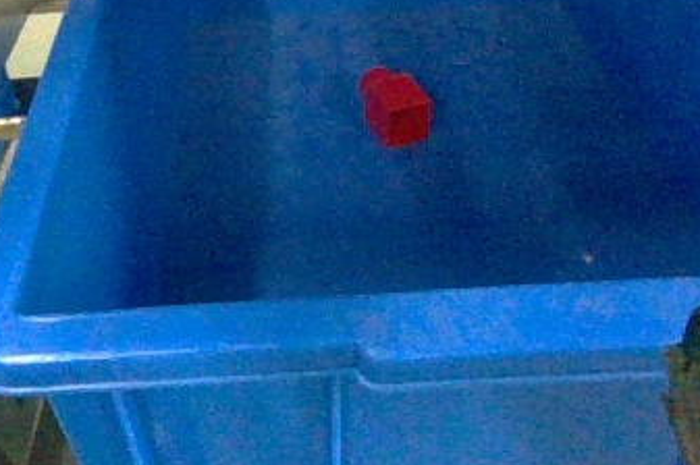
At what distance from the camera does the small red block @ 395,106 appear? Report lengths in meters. around 0.548m
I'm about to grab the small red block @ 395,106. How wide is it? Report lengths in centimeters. around 4.8cm
